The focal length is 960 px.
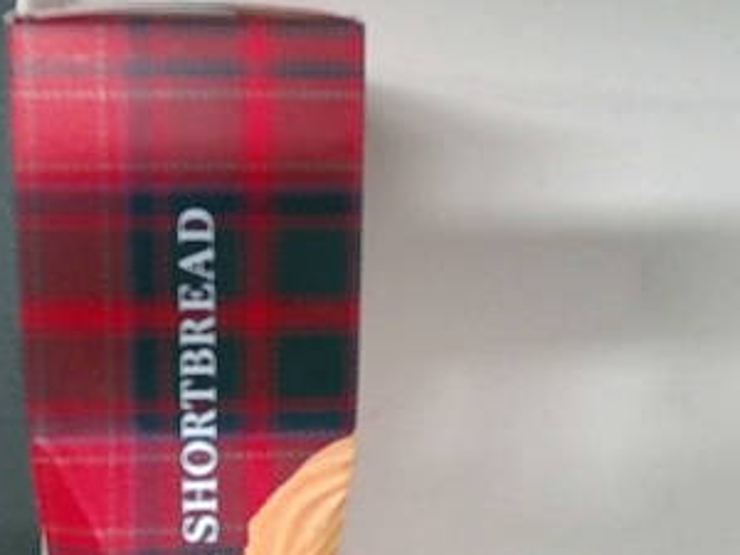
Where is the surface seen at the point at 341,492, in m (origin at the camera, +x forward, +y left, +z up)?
(0.113, 0.004, -0.026)

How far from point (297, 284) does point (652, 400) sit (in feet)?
0.479

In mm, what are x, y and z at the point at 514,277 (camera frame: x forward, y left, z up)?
(222, -32, 0)

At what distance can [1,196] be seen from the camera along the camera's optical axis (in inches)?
7.96

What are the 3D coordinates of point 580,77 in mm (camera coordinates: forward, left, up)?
(219, -47, 44)

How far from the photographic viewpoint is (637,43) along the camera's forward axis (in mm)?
221

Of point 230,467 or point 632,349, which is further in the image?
point 632,349

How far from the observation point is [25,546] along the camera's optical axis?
0.692 ft

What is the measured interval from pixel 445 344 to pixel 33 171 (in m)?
0.133

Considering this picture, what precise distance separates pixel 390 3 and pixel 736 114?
0.084 m

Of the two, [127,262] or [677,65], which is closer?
[127,262]

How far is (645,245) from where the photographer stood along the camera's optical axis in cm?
22.6

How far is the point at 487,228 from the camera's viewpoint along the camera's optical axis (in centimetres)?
22.0

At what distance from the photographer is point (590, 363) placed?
22.7cm

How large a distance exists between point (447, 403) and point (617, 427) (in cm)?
4.2

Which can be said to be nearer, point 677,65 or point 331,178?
point 331,178

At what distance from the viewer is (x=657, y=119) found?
223mm

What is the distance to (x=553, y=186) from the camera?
0.221m

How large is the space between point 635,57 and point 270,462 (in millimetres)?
149

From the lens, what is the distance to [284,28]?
0.105 metres
